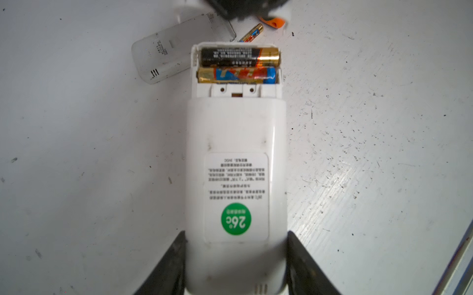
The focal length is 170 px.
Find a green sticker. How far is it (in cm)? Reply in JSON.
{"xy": [235, 214], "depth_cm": 8.1}
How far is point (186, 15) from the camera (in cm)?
23.6
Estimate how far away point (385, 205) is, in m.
0.189
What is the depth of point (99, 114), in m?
0.210
